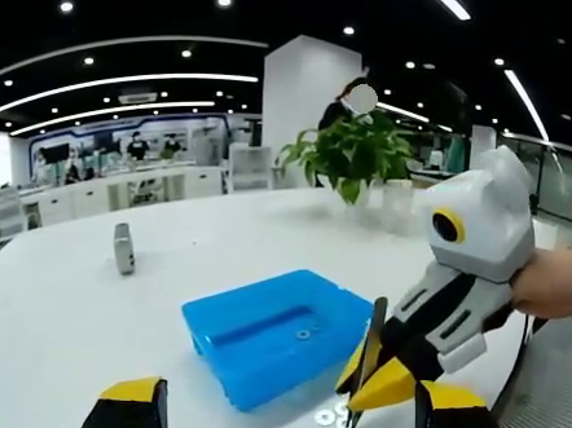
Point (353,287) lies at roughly 0.402 metres from the camera.
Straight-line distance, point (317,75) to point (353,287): 3.286 metres.
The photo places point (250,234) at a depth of 0.652 metres.
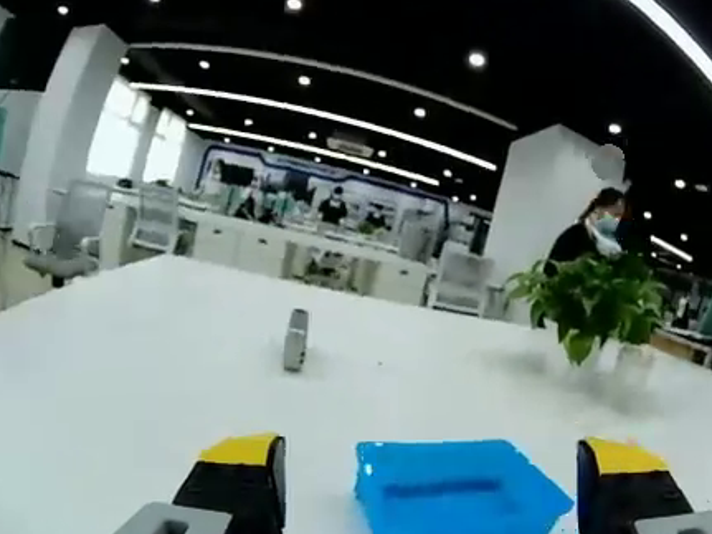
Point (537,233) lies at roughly 2.948 metres from the camera.
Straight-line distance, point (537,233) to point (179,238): 3.271 metres.
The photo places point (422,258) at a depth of 3.704 metres.
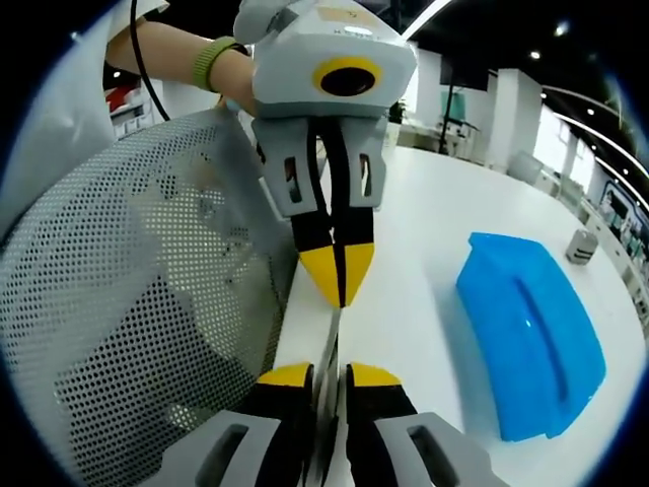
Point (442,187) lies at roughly 0.357 metres from the camera.
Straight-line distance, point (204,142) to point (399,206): 0.249 metres.
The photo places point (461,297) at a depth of 0.162 metres.
